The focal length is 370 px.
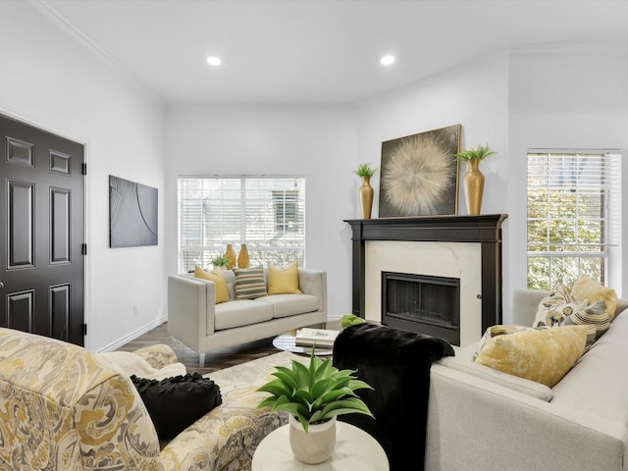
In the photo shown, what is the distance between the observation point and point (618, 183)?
12.0 ft

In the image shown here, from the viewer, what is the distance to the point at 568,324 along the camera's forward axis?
1904mm

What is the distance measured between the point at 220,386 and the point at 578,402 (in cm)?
131

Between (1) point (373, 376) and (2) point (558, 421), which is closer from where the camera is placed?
(2) point (558, 421)

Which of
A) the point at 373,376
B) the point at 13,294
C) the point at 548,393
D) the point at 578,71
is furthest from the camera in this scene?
the point at 578,71

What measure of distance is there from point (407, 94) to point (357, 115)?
78 cm

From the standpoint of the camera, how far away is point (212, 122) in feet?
16.5

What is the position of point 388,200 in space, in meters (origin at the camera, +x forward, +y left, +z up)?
(4.57, -0.93, 0.44)

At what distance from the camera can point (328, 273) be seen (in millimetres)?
5039

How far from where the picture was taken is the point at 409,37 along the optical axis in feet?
10.9

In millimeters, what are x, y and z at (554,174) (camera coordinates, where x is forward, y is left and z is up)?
(3682, -2424, 617)

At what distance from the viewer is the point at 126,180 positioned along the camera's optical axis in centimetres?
402

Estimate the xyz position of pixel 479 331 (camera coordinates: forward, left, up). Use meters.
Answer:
(3.71, -1.67, -0.97)

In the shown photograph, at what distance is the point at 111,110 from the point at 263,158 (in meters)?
1.89

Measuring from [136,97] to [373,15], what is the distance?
2.89 metres

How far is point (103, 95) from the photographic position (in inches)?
144

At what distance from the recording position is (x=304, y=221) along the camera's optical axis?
5.07m

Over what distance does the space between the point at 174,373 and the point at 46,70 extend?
277cm

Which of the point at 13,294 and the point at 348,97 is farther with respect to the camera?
the point at 348,97

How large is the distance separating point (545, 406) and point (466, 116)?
345 cm

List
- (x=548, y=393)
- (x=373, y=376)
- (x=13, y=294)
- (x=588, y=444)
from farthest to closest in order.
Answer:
(x=13, y=294) → (x=373, y=376) → (x=548, y=393) → (x=588, y=444)

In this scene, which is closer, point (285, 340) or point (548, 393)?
point (548, 393)

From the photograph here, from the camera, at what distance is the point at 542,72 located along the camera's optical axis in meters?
3.60
